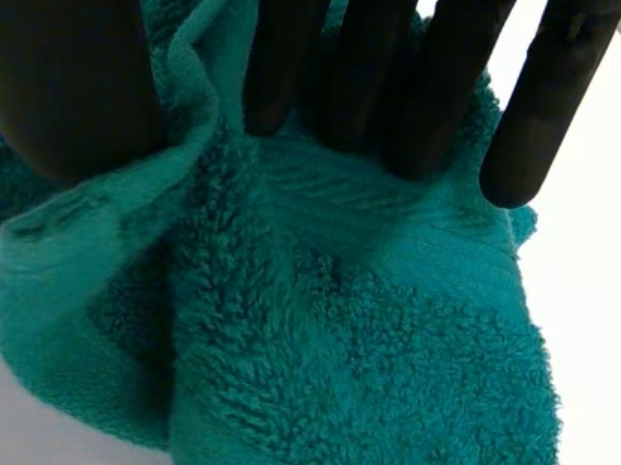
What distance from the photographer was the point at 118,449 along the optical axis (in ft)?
0.48

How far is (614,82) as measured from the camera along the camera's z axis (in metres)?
0.47

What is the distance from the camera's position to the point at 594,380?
0.25 m

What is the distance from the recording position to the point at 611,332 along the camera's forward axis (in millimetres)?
272

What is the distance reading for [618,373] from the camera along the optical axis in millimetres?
262

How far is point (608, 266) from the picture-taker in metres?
0.30

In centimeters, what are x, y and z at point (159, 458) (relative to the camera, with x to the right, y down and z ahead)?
(-3.8, 5.6, 14.9)

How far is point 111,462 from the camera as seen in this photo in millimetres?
143

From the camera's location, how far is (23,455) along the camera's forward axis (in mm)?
135

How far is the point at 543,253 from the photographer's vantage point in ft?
0.89

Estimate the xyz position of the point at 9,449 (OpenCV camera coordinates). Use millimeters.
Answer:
(-68, 49, 135)
